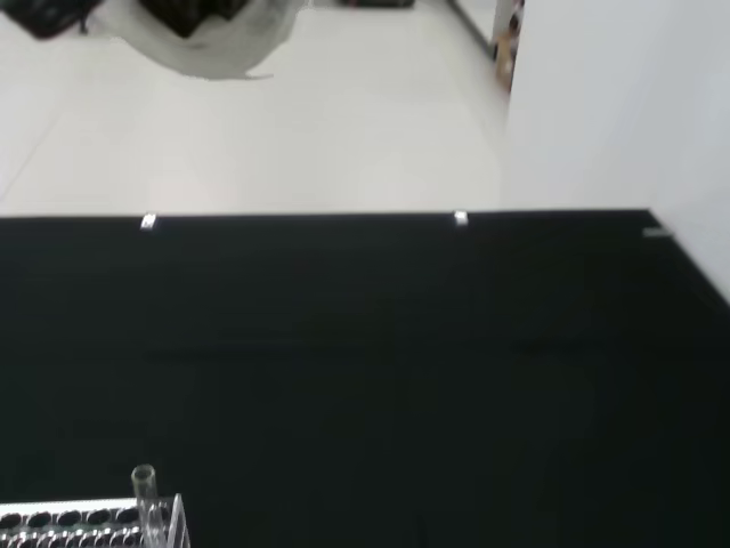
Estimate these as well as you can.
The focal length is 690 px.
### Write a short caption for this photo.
Clear tube in a rack on a black surface

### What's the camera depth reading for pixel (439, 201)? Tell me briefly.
About 231 cm.

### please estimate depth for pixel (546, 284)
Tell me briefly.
Maybe 99 cm.

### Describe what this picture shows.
A mostly empty black surface with a clear tube standing in a rack at the lower left, and a pale floor and a white panel or wall beyond it.

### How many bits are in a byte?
Eight bits

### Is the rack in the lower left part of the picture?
Yes, it's at the lower left.

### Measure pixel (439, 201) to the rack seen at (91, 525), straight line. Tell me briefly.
Roughly 183 cm.

